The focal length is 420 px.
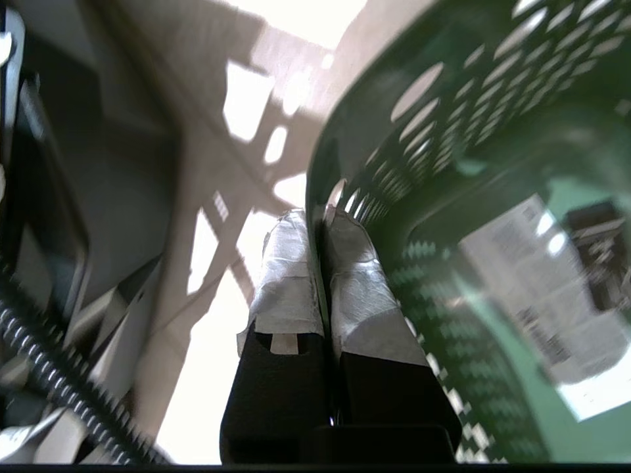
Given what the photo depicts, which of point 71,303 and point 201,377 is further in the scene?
point 201,377

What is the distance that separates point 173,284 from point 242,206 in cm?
13.3

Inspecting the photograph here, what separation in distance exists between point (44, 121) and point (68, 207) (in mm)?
51

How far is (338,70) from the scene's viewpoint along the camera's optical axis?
16.19 inches

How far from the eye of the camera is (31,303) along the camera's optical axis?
0.23m

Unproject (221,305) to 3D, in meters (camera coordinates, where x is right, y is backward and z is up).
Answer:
(-0.111, -0.488, -0.080)

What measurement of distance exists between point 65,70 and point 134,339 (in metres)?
0.28

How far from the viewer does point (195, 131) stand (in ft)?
1.49

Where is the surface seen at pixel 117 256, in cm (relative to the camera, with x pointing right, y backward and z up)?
(-17.6, -35.8, -1.8)

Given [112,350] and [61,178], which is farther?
[112,350]

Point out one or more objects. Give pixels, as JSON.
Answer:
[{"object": "dark green perforated laundry basket", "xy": [447, 119]}]

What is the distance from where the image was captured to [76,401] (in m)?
0.23

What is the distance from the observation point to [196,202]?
0.47 metres

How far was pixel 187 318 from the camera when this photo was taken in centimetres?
50.1

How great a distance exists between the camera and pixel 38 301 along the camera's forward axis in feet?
0.82

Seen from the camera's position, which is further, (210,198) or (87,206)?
(210,198)

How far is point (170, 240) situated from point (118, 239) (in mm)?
138

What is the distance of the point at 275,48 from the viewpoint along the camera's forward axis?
1.375 feet
